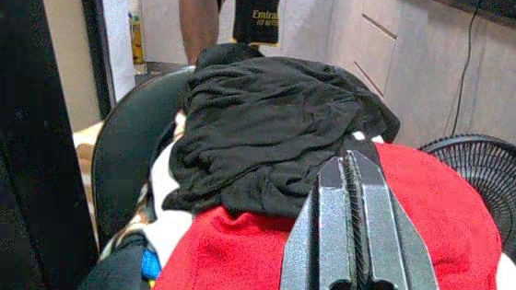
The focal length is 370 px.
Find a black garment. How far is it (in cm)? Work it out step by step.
Pixel: (269, 120)
Edge pixels: (185, 132), (369, 141)
Size in the image = √((369 - 185)² + (141 - 132)²) = 184 px
True size ≈ 18.8 cm
Distance from the camera = focal length × true size / size in the image = 370 × 18.8 / 184 = 37.8 cm
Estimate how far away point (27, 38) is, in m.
0.29
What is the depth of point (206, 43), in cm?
95.0
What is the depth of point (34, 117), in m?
0.30
